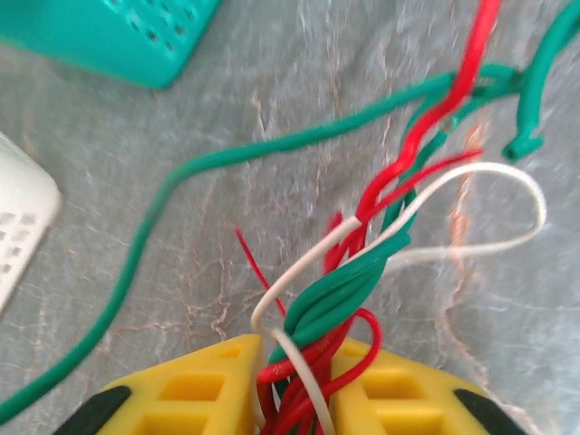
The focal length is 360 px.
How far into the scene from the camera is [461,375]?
4.77 inches

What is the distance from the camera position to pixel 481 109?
5.14 inches

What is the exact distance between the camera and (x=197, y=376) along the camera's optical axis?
7.1cm

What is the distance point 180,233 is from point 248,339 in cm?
10.0

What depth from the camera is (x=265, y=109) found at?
6.52 inches

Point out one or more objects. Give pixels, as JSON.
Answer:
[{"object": "long green strand", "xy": [227, 159]}]

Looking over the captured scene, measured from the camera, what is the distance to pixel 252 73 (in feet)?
0.561

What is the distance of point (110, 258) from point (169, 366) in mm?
136

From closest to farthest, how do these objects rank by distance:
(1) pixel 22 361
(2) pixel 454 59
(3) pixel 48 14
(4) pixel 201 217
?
1. (3) pixel 48 14
2. (2) pixel 454 59
3. (4) pixel 201 217
4. (1) pixel 22 361

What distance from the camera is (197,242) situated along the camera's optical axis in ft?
0.556

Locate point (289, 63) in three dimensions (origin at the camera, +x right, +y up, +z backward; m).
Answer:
(0.002, 0.071, -0.164)

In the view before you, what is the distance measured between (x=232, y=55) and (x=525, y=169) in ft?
0.454

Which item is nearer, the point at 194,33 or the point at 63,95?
the point at 194,33

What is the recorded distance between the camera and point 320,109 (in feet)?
0.509

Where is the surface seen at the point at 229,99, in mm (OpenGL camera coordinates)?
(-27, 58, -174)

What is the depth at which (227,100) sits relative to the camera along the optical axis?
17.5cm

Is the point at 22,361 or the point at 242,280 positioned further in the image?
the point at 22,361

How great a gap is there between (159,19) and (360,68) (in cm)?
8.8
